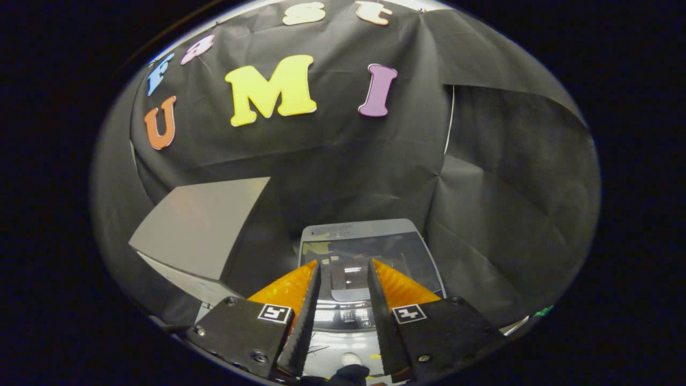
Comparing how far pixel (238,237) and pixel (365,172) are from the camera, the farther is pixel (365,172).
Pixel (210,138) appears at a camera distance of 53.8cm.
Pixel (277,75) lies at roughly 44.7cm from the camera.
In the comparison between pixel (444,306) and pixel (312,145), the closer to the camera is pixel (444,306).
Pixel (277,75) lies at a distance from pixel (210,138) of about 42.4cm.
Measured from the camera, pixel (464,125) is 55.5cm away.
